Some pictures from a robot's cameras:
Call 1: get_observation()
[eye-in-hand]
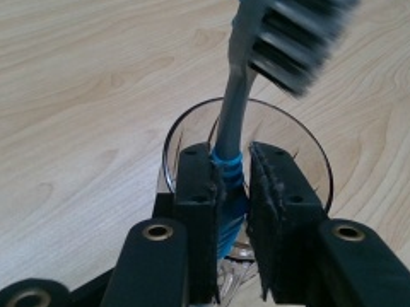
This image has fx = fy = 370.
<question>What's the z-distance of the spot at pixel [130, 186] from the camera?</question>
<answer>around 25.5cm</answer>
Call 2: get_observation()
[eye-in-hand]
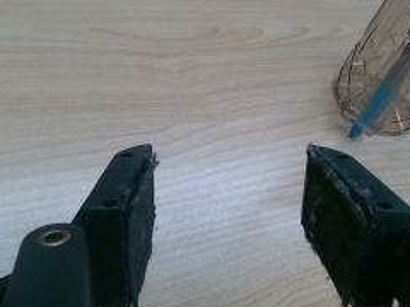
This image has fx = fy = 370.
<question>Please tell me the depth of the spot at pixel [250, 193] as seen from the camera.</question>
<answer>around 21.5cm</answer>
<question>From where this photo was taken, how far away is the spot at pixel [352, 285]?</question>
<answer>around 7.9cm</answer>
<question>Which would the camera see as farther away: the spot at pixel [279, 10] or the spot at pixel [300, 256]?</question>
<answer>the spot at pixel [279, 10]</answer>
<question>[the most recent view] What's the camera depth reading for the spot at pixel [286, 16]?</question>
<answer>around 34.0cm</answer>
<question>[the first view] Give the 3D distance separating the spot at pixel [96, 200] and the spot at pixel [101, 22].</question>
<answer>around 17.9cm</answer>
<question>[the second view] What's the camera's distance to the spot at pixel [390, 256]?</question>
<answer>around 7.5cm</answer>
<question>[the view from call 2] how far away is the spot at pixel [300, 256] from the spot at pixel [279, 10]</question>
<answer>around 23.5cm</answer>
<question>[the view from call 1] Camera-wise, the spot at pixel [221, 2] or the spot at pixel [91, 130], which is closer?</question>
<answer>the spot at pixel [91, 130]</answer>
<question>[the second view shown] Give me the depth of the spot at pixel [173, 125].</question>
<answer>around 23.0cm</answer>
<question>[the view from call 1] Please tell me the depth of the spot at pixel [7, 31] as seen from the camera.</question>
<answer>around 30.8cm</answer>
